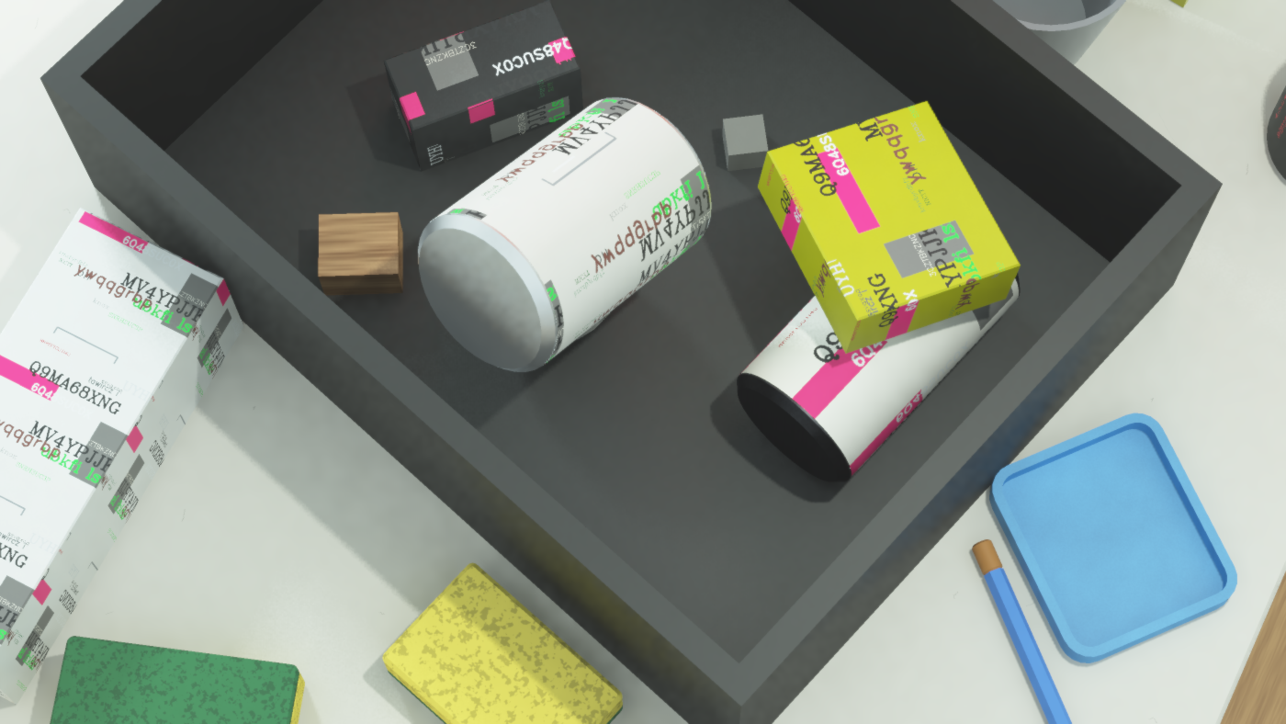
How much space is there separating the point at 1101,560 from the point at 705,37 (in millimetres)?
309

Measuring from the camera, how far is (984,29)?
46.90 inches

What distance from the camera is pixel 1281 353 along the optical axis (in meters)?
1.267

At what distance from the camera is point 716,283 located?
1.277m

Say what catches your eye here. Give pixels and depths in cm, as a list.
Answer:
- block (744, 142): 128.0 cm
- box (887, 226): 117.5 cm

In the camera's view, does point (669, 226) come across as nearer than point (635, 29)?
Yes

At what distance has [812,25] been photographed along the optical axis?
4.328 ft

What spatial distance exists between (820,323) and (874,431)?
0.052 m

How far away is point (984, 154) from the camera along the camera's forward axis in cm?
129.1

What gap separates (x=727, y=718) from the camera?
113.6 cm

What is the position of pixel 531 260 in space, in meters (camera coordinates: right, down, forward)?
(-0.044, -0.040, 1.106)

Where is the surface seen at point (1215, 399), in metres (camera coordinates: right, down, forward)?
(0.258, 0.017, 1.260)

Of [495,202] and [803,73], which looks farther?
[803,73]

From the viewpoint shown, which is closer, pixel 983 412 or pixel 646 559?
pixel 983 412

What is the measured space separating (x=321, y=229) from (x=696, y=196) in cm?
19.3

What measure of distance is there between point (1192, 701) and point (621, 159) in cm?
34.6

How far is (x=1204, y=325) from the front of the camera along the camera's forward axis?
4.172 feet

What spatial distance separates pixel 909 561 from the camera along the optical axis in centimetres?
120.6
